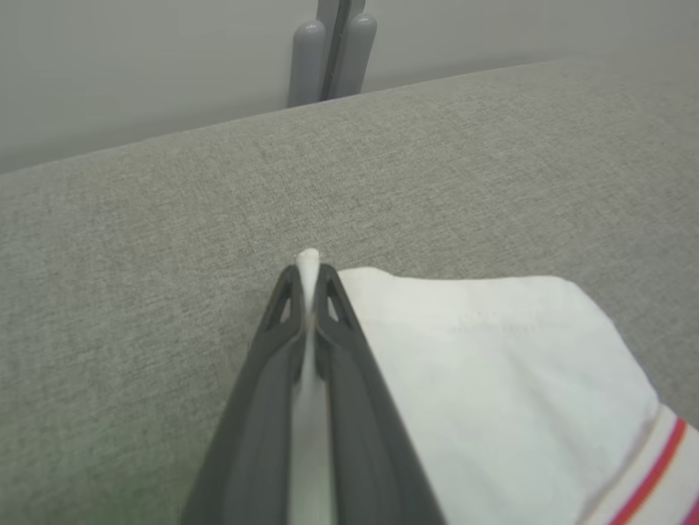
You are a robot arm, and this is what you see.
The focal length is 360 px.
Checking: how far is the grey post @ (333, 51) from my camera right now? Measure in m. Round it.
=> Roughly 0.44 meters.
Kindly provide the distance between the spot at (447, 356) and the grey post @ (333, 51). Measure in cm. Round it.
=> Roughly 44 centimeters.
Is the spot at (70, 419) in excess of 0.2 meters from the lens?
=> No.
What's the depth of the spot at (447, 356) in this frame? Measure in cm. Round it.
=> Roughly 12 centimeters.
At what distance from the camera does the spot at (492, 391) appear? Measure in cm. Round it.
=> Roughly 12 centimeters.
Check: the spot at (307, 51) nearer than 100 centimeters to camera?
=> Yes.
